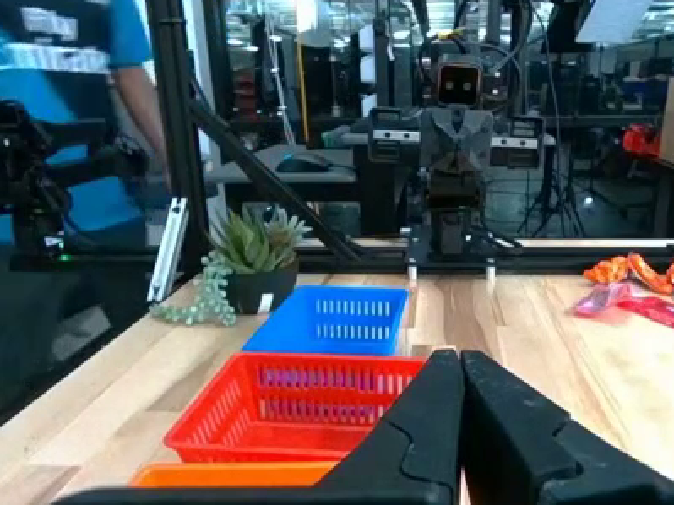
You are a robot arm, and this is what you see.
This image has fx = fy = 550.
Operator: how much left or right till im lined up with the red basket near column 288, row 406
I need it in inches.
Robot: Probably 4.2 inches left.
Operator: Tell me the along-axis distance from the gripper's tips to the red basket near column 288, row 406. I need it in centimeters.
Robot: 26.4 centimeters or so.
